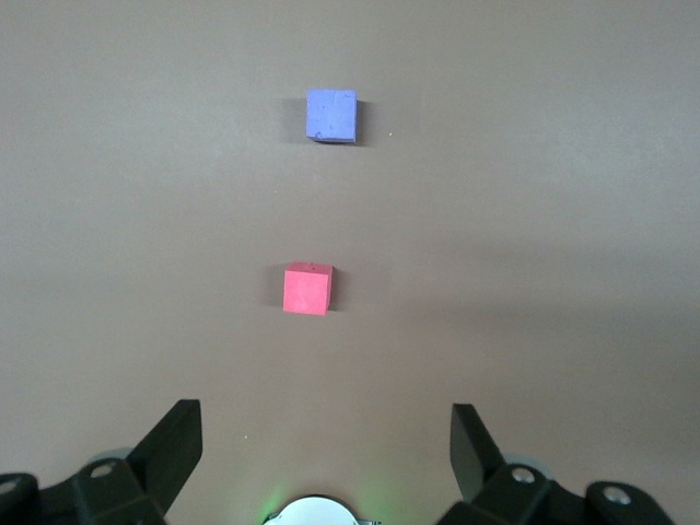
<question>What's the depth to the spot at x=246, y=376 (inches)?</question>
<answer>about 26.5 in</answer>
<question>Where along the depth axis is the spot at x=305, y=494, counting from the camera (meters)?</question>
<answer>about 0.709 m</answer>
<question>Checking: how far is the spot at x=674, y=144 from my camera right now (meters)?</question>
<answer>about 0.581 m</answer>
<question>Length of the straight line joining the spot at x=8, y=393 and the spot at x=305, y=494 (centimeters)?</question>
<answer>about 51.9 cm</answer>
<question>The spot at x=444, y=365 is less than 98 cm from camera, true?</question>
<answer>yes</answer>
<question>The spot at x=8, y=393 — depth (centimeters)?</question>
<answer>about 69.2 cm</answer>
